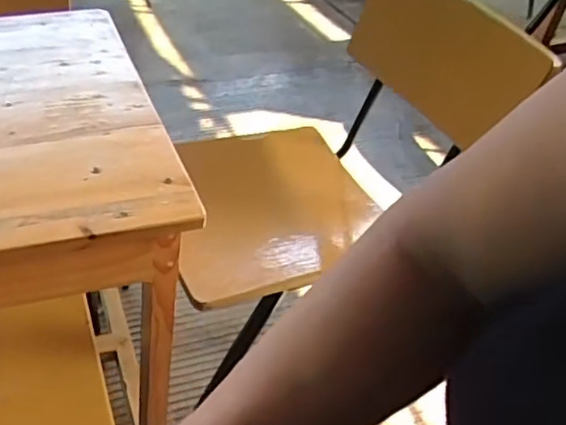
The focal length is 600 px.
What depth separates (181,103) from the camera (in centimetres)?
210.2

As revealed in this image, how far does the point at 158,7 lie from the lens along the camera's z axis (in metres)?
2.72

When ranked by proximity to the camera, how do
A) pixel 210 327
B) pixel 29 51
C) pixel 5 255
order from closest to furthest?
pixel 5 255 < pixel 29 51 < pixel 210 327

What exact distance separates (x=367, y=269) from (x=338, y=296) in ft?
0.07

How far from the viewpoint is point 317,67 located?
2474 millimetres

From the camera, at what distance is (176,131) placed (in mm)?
2018

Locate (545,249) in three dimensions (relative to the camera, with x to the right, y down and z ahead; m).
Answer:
(0.117, 0.017, 0.317)

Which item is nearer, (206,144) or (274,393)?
(274,393)

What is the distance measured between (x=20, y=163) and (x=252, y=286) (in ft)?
1.51

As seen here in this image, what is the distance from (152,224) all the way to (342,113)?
64.66 inches

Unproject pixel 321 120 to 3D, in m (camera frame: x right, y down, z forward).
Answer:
(0.114, -0.322, 2.144)

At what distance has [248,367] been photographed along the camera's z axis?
36.1cm

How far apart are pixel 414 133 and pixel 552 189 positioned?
6.390 ft

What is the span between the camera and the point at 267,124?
2169 mm

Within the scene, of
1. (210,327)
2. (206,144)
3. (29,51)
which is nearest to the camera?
(29,51)

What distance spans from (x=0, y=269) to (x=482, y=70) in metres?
1.18

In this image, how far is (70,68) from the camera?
86.3 cm

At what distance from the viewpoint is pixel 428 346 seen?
0.34 m

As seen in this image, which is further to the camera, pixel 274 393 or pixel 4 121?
pixel 4 121

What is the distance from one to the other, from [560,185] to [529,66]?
1263 mm

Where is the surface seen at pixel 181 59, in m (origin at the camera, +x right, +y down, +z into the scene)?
(-0.417, -0.628, 2.392)

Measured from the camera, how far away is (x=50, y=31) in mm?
938

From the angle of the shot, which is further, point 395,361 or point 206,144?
point 206,144
